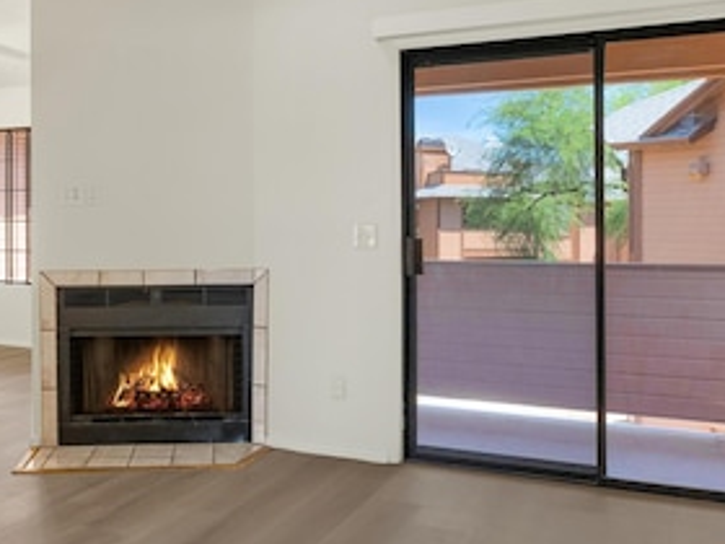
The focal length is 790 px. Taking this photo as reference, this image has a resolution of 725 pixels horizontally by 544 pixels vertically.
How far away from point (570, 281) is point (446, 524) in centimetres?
134

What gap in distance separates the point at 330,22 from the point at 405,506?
8.08 ft

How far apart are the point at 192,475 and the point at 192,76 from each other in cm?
213

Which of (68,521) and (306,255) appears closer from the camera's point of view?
(68,521)

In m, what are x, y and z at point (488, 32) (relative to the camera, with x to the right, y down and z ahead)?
(0.60, -1.17, 3.89)

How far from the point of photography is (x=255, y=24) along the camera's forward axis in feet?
14.3

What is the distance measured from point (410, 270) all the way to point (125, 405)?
5.83 ft

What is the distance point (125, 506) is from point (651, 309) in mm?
2582

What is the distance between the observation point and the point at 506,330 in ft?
13.5

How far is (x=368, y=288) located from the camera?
13.8 feet

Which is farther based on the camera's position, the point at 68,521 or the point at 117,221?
the point at 117,221

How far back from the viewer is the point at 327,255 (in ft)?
14.0

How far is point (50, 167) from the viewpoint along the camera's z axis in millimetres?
4169

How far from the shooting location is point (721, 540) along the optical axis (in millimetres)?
3333

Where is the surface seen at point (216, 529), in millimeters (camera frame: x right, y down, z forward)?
(-607, 1043, 3247)

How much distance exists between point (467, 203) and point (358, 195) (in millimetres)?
559

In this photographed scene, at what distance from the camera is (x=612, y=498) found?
378cm

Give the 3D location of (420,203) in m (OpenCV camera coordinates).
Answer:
(0.29, -0.37, 4.24)

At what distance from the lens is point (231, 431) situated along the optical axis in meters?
4.45

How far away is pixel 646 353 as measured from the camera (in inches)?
156
